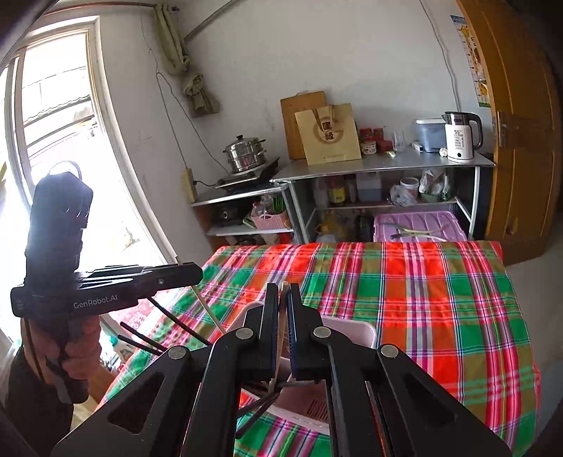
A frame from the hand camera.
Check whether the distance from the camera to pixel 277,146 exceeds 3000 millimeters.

No

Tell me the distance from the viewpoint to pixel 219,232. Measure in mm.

1496 millimeters

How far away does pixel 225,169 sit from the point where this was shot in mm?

1670 millimeters

